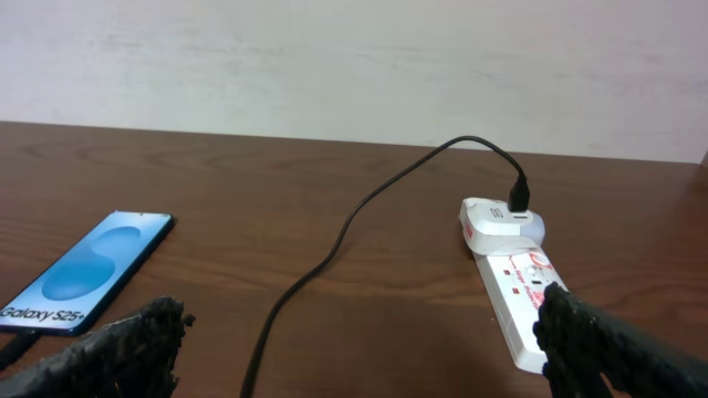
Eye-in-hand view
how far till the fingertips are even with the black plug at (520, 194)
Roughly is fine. Still 245 mm.
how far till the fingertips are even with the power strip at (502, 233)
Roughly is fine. Still 221 mm.
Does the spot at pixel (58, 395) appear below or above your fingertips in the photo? The spot at pixel (58, 395) appears below the fingertips in the photo.
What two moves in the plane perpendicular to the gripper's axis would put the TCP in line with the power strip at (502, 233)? Move 141 mm right and 100 mm down.
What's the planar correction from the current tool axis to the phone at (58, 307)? It's 236 mm left and 128 mm down in the gripper's frame.
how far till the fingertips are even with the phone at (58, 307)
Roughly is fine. Still 149 mm.
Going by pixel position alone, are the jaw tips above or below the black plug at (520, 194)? The jaw tips appear below the black plug at (520, 194) in the 2D image.
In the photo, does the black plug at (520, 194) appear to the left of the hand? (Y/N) N
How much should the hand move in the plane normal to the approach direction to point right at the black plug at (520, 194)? It's 162 mm right and 70 mm down.
